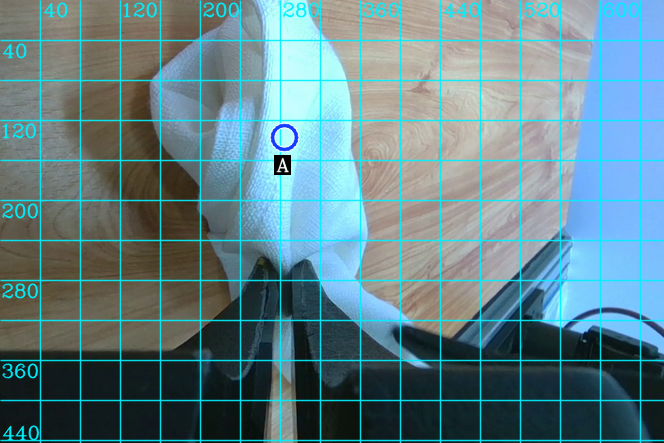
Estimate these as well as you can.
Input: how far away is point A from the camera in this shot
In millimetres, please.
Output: 126
